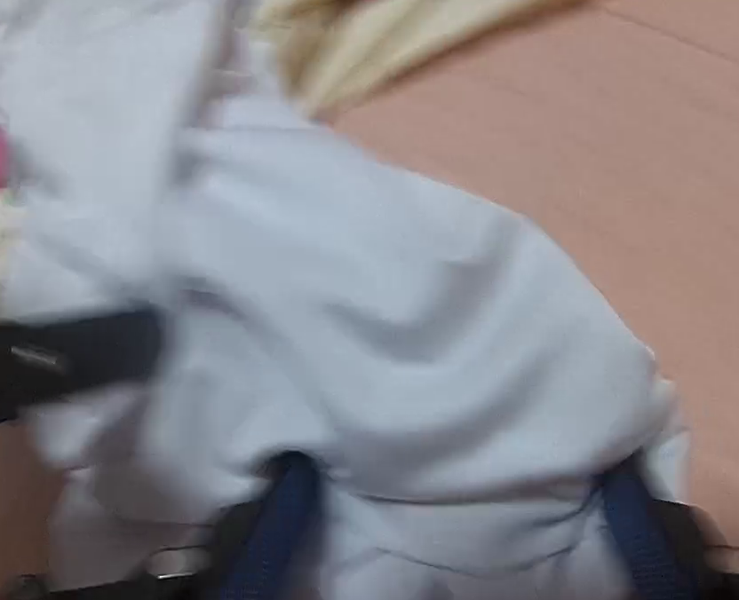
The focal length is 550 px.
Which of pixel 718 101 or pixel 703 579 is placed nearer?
pixel 703 579

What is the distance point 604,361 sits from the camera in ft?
0.310

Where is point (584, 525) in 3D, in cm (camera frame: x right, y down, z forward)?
(4.1, 4.5, 9.5)

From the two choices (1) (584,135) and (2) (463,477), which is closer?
(2) (463,477)

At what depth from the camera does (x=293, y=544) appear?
0.298 ft

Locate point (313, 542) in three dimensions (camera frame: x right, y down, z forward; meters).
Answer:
(-0.012, 0.047, 0.101)

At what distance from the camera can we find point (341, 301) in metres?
0.103

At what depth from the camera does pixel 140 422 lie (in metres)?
0.116

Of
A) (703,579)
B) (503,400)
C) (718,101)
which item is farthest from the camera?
(718,101)

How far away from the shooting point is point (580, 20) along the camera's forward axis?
0.560 ft

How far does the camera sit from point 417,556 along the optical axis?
0.097 m

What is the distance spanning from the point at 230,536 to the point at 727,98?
0.176m

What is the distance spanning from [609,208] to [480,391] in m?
0.070

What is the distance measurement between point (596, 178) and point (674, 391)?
0.063 m

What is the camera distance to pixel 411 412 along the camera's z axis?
96mm

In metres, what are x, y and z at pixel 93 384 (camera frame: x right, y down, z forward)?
(-0.055, 0.016, 0.098)

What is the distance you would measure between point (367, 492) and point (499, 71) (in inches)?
5.46

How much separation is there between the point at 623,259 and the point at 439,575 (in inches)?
3.38

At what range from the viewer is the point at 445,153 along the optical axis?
159mm

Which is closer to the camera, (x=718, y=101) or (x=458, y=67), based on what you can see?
(x=718, y=101)

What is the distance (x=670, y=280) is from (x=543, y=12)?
0.388ft

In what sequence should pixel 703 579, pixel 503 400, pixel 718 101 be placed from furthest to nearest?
1. pixel 718 101
2. pixel 503 400
3. pixel 703 579

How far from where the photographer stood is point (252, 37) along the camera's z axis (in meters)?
0.174
